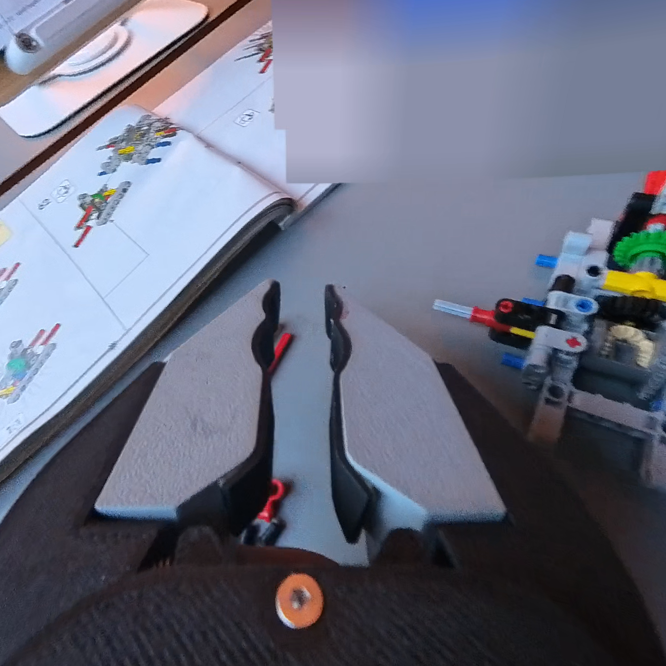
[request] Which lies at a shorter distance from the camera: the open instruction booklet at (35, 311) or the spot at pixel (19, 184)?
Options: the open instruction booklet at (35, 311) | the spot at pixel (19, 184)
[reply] the open instruction booklet at (35, 311)
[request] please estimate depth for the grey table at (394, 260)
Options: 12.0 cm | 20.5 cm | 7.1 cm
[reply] 20.5 cm
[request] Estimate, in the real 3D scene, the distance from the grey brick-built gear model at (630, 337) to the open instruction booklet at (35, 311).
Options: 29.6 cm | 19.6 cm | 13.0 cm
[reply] 29.6 cm
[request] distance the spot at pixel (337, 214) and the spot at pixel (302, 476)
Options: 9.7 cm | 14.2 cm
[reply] 14.2 cm
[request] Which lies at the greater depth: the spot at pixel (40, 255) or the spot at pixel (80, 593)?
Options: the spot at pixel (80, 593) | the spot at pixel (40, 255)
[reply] the spot at pixel (40, 255)
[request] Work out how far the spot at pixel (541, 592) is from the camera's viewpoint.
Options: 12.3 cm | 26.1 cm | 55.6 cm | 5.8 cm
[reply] 5.8 cm
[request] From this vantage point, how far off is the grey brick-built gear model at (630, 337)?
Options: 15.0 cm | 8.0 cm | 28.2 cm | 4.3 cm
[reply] 15.0 cm
